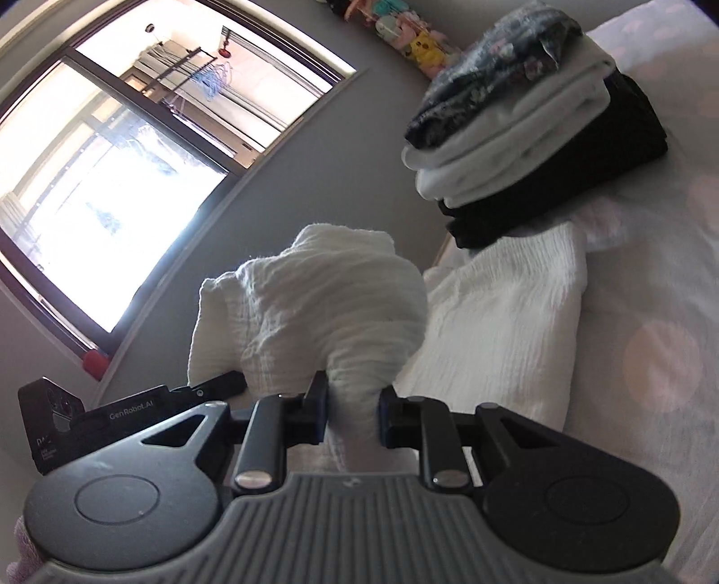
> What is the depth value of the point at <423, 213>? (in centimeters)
143.5cm
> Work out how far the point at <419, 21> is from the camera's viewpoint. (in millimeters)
1251mm
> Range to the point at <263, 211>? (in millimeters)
1153mm
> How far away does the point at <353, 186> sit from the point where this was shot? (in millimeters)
1304mm
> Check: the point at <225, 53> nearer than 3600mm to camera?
yes
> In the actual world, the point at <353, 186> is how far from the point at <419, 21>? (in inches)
40.4in
